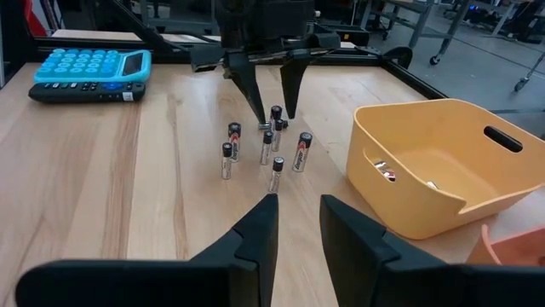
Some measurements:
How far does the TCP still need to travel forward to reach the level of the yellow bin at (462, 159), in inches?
9.8 in.
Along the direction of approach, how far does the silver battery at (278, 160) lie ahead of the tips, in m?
0.158 m.
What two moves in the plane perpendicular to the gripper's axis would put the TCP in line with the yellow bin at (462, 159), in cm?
24.5 cm to the right / 8.0 cm down.
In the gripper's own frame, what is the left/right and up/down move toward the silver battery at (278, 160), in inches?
0.2 in to the left / 1.8 in down.
